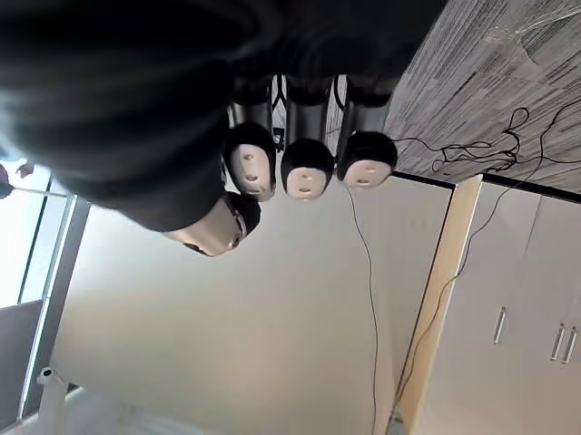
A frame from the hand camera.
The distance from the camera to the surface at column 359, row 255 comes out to 4.9 ft.
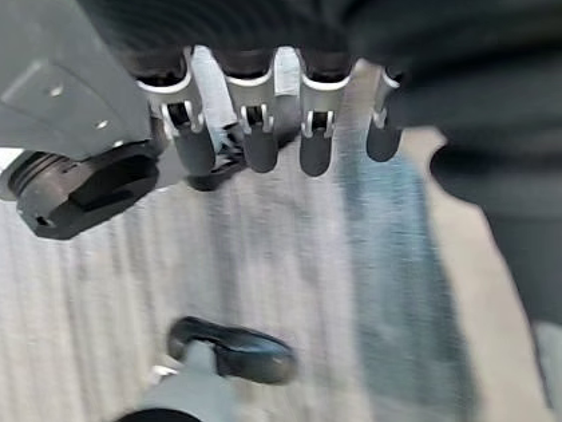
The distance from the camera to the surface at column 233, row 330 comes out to 2.1 ft.
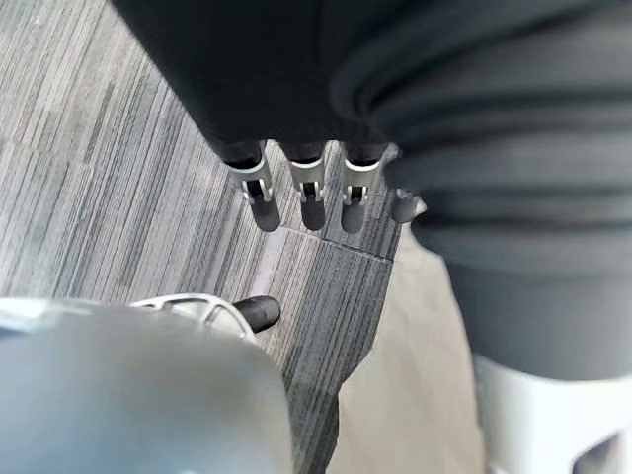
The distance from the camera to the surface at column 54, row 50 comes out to 1.6 ft.
